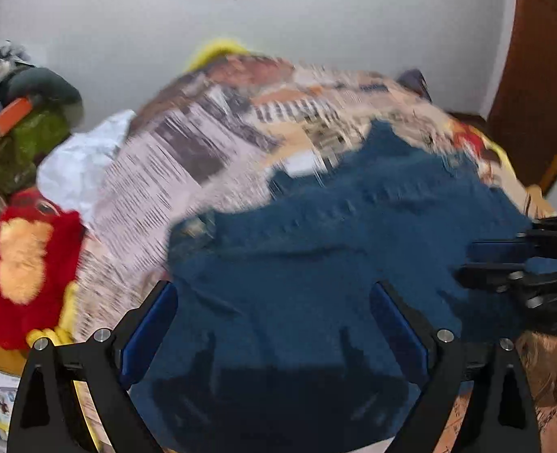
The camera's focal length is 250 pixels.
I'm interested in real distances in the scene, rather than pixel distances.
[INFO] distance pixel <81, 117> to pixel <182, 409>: 64 inches
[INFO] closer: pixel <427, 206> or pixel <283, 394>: Pixel <283, 394>
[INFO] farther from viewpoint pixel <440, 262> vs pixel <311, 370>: Pixel <440, 262>
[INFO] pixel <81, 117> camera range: 41 inches
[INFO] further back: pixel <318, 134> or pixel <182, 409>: Pixel <318, 134>
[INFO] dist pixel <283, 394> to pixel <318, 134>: 13 inches
